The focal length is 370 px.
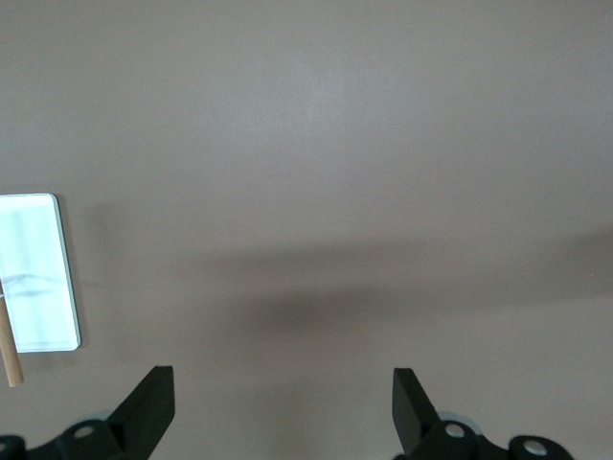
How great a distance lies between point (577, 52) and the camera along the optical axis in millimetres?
483

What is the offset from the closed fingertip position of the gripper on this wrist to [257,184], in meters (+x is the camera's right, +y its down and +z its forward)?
(-0.063, -0.132, 0.356)

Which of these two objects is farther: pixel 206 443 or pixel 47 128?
pixel 206 443

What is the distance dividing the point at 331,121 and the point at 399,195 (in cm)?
14.0

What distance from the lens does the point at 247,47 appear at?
1.599 ft

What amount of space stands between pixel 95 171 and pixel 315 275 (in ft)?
1.135

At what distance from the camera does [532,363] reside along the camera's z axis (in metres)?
0.566

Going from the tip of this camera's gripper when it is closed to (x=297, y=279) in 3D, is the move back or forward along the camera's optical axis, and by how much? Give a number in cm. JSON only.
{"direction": "forward", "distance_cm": 38.1}

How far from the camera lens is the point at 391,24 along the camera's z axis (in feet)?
1.574

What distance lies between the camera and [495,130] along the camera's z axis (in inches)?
19.80

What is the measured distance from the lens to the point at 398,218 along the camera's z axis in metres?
0.527

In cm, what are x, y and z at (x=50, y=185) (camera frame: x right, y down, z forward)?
(-37.0, -7.0, 52.5)

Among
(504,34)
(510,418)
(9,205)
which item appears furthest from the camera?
(510,418)

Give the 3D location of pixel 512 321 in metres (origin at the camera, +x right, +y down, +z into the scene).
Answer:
(0.305, 0.131, 0.553)

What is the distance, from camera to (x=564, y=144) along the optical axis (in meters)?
0.505

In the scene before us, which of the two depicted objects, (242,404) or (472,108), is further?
(242,404)

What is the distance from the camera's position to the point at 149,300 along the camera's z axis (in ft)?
1.820

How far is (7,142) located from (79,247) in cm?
17.2

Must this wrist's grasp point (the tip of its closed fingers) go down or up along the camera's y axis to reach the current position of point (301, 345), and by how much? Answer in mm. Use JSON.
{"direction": "down", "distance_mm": 107}

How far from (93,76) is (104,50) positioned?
38 mm

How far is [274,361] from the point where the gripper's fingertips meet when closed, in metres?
0.430

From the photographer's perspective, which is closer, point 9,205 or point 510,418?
point 9,205

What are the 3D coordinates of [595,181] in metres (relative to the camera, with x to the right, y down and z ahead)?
(0.399, -0.074, 0.514)

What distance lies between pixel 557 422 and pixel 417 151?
485 millimetres

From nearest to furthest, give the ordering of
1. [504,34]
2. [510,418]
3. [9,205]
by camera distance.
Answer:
1. [504,34]
2. [9,205]
3. [510,418]

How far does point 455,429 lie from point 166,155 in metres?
0.504

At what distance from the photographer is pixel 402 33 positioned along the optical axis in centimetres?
48.1
